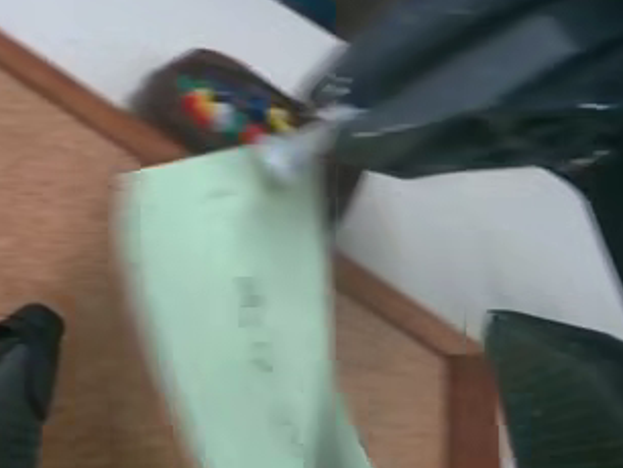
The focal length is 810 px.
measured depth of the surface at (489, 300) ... 337 mm
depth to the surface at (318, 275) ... 114 mm
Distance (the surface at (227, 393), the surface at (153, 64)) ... 259 mm
